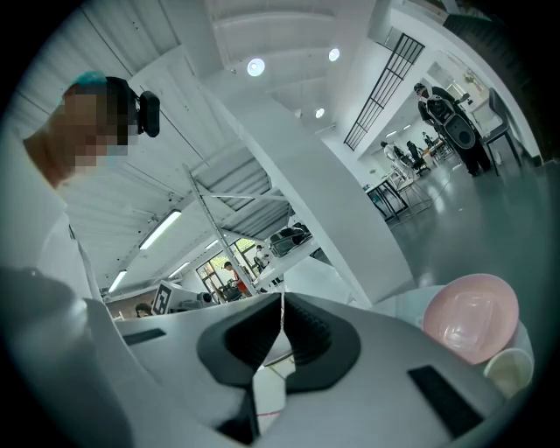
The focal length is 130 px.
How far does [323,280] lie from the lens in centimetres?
119.9

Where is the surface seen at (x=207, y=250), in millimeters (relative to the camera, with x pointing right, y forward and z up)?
(-2635, 4303, -907)

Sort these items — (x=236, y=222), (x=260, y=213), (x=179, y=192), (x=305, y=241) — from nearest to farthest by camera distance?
(x=236, y=222) → (x=260, y=213) → (x=305, y=241) → (x=179, y=192)

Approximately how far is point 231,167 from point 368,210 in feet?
3.33

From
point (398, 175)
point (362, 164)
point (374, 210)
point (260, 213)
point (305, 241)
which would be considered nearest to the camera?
point (374, 210)

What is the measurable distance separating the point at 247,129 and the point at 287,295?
697 mm

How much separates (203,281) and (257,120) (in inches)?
204.95

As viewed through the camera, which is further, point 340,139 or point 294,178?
point 340,139

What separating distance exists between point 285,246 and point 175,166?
6.259 ft

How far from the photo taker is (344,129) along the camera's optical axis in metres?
5.25

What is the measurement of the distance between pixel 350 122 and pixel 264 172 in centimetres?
621.8

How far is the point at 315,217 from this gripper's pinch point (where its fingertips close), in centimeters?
40.2

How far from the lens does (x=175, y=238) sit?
297.8 centimetres

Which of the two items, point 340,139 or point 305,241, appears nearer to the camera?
point 305,241

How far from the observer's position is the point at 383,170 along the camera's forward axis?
172.91 inches

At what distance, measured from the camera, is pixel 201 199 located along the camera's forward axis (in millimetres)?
741

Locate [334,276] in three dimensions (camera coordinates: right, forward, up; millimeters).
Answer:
(479, 1110, -470)

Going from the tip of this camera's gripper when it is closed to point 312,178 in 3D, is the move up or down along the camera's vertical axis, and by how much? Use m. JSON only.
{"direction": "up", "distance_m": 0.239}

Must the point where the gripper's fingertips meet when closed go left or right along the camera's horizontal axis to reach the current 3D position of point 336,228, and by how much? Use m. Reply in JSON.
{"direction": "right", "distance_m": 0.210}

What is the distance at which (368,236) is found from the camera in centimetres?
46.3

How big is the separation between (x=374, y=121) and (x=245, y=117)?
6.15 meters

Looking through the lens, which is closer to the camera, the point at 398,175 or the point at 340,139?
the point at 398,175

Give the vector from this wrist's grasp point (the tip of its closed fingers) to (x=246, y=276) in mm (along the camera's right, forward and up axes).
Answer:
(-188, 579, -226)

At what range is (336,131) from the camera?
5615 mm

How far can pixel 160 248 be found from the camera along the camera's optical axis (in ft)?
9.20

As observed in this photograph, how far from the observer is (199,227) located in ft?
11.15

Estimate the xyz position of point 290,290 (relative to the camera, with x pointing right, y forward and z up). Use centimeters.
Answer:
(10.8, 147.9, -77.3)
